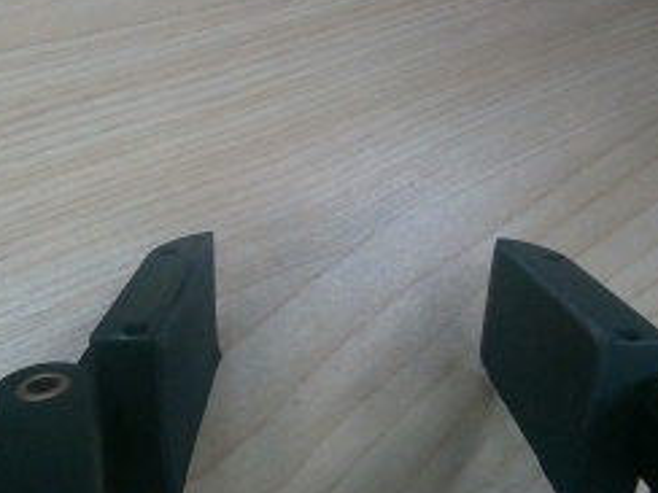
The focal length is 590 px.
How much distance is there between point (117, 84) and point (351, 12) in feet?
0.222

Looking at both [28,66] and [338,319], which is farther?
[28,66]

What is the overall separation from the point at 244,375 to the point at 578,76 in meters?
0.121

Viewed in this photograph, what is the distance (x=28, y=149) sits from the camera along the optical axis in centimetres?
12.8

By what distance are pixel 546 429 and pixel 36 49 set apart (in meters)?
0.142

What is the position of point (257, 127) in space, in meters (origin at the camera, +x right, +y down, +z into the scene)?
(-0.017, -0.028, 0.139)

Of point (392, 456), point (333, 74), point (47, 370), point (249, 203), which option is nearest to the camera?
point (47, 370)

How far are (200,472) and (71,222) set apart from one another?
0.192 feet

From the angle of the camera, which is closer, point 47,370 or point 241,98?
point 47,370

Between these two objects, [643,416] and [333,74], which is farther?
[333,74]

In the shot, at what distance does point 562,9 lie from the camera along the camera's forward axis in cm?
17.6

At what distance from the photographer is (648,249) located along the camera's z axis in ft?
0.439

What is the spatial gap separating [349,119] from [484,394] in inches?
2.81

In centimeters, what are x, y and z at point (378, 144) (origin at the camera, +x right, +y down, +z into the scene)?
(1.2, -2.4, 14.1)

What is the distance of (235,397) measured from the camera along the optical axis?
10.5 centimetres

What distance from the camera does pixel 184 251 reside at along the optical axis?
0.088 m

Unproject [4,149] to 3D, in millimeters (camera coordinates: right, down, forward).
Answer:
(-73, -22, 128)

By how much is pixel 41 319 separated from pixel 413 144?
0.297 feet

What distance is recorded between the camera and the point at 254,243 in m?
0.123

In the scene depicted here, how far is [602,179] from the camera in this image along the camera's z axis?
14.3cm

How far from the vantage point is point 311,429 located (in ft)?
0.341

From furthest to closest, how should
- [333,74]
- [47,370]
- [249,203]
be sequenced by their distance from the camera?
[333,74]
[249,203]
[47,370]

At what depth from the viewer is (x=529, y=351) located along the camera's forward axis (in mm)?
85
